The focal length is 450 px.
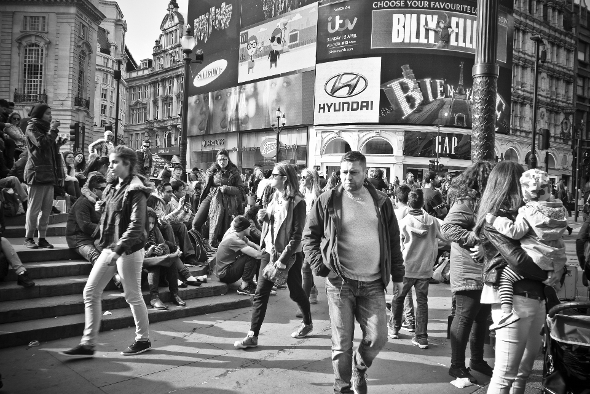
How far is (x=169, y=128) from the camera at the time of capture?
6366 cm

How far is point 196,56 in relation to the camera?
1542cm

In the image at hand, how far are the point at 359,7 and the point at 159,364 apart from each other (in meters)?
37.4

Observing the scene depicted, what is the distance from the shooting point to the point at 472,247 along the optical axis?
12.7 ft

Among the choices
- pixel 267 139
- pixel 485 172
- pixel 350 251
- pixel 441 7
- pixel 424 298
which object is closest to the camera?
pixel 350 251

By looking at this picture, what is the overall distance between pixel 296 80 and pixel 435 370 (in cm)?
3837

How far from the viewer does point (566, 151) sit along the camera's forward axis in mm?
47156

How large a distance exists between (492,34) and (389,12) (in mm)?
33349

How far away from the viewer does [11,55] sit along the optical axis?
131ft

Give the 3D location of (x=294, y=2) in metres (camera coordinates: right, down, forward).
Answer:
(-0.09, -18.41, 42.22)

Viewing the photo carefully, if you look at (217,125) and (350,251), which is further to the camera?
(217,125)

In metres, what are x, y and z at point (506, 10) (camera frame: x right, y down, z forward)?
(18.85, -16.60, 39.72)

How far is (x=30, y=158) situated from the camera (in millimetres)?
6605

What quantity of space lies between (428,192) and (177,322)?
5109 millimetres

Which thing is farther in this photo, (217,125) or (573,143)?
(217,125)

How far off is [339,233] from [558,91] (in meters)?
54.0

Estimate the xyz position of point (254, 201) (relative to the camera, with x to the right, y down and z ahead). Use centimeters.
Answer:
(-132, 15, 1463)

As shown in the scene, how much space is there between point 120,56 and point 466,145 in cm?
6257

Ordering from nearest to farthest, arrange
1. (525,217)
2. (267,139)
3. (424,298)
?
(525,217) < (424,298) < (267,139)

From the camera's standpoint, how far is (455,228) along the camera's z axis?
400 centimetres

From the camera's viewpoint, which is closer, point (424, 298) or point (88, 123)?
point (424, 298)

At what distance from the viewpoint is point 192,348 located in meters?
4.75

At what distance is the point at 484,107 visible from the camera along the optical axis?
5469mm
